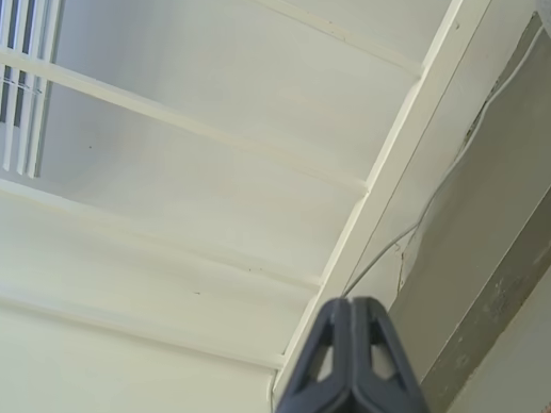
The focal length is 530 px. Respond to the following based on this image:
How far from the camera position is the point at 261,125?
3.363 ft

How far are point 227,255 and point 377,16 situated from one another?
0.50 metres

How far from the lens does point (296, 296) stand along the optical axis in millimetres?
1058

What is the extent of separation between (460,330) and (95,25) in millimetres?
797

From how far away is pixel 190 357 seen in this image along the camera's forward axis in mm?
980

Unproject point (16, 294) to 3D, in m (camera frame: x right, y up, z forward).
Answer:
(-0.445, -0.155, 0.935)

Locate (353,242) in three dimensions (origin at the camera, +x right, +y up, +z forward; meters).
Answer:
(0.129, -0.059, 0.849)

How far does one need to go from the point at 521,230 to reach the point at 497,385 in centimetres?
23.4

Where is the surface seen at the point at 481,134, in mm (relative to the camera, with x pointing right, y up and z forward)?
(362, 127, 902)

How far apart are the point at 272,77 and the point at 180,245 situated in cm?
36.3

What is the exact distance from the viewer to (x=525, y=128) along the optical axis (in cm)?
77.0

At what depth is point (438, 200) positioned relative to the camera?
0.99 m

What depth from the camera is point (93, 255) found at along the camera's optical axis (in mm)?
1007

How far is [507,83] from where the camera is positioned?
87.4 cm

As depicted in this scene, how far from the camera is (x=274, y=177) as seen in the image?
106.8cm

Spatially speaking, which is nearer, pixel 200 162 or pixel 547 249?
pixel 547 249

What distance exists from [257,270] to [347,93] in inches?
15.26

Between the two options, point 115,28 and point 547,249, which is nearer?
point 547,249

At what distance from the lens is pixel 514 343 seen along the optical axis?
71.4 cm

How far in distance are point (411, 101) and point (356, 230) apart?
8.53 inches

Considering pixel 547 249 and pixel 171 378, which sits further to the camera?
pixel 171 378
